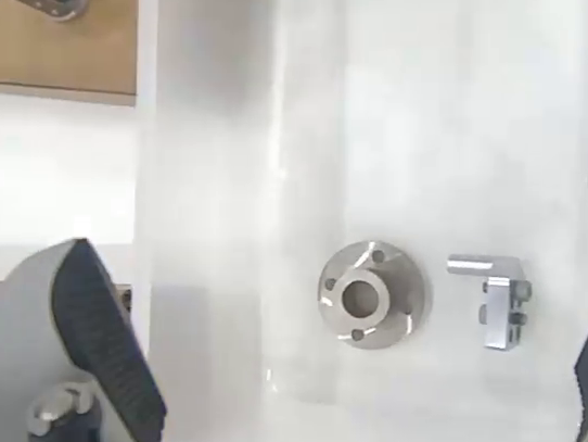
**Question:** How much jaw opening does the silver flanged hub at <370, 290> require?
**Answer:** 53 mm, roughly.

